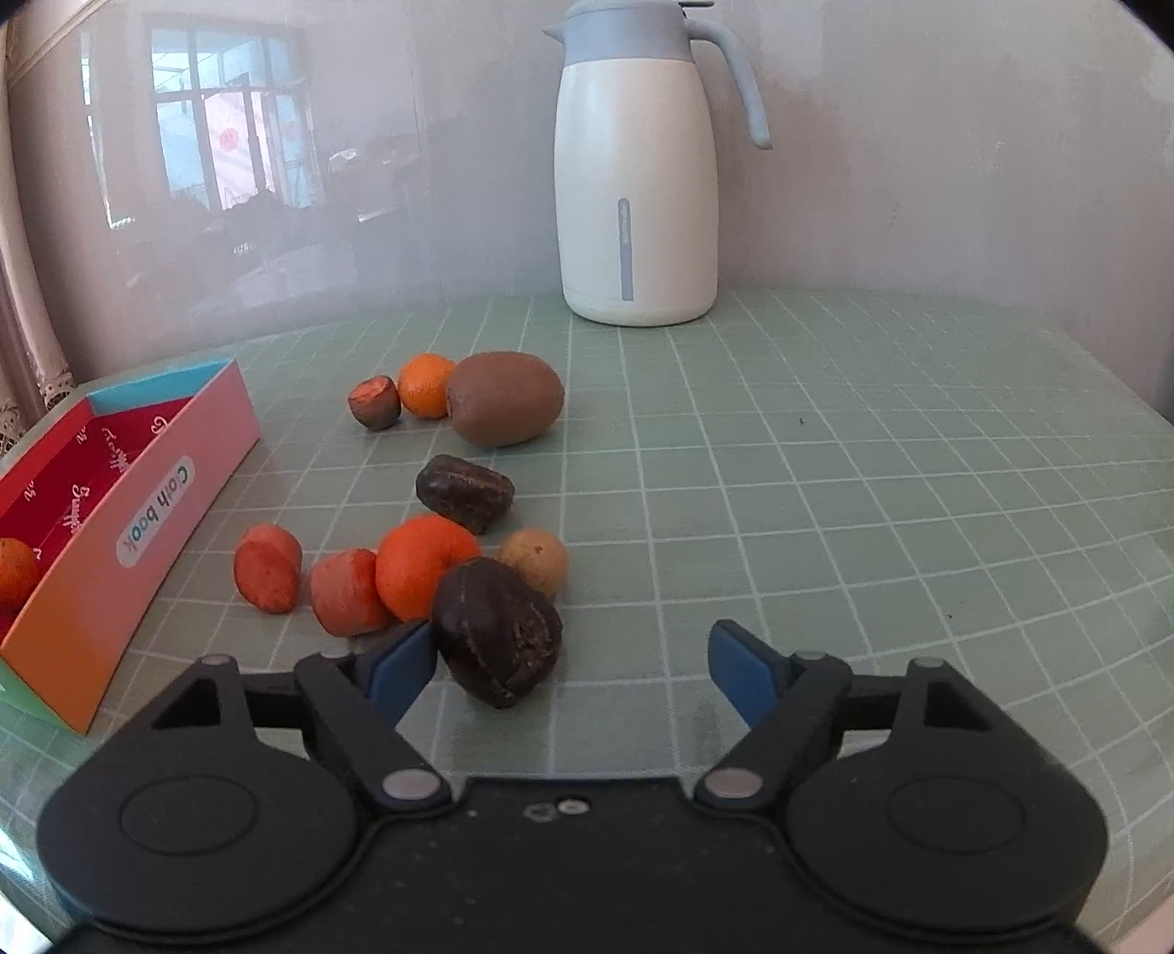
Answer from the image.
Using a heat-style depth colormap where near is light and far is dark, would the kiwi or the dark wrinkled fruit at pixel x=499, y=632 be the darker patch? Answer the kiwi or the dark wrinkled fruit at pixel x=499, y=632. the kiwi
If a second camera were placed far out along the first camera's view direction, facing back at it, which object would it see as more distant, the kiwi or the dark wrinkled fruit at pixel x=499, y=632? the dark wrinkled fruit
